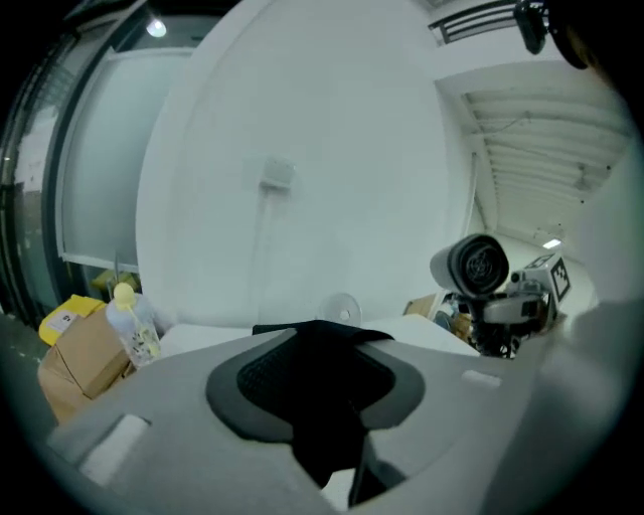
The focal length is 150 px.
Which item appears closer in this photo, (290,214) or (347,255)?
(290,214)

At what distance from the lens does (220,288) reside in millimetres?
423

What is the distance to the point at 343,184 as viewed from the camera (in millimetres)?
523

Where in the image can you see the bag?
[322,372]

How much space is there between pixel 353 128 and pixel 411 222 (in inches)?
22.84

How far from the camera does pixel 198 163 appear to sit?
304 mm

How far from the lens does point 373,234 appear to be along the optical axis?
662 millimetres

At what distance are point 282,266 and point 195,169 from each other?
1.270 feet

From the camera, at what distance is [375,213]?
0.633 metres

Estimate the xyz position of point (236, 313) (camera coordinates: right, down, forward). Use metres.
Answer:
(-0.283, 0.201, 0.468)

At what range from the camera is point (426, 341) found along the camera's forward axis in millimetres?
539

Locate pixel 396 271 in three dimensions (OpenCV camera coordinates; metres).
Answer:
(0.456, 0.095, 0.837)

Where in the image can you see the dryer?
(473, 267)

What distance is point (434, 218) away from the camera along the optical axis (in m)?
0.923

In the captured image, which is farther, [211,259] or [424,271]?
[424,271]

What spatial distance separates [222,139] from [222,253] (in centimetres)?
32.6

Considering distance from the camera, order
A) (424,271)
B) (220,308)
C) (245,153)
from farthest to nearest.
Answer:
(424,271) → (220,308) → (245,153)

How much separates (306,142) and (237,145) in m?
0.209

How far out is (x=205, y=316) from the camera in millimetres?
417
